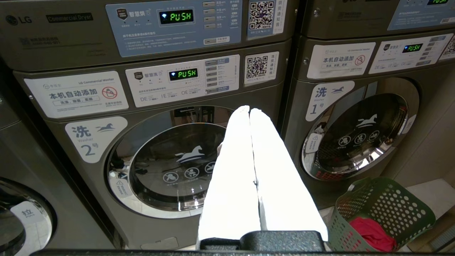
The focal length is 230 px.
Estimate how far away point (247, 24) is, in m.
0.554
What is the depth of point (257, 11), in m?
0.545
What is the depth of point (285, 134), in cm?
89.0
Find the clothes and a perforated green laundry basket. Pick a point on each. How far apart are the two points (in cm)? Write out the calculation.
Clothes: pixel (371, 233), depth: about 117.0 cm
Perforated green laundry basket: pixel (380, 206), depth: about 121.1 cm
Offset across the image: about 14.1 cm
Depth offset = 121.1 - 117.0 = 4.1 cm
Straight-line distance = sqrt(offset across the image^2 + depth offset^2) = sqrt(14.1^2 + 4.1^2) = 14.7 cm
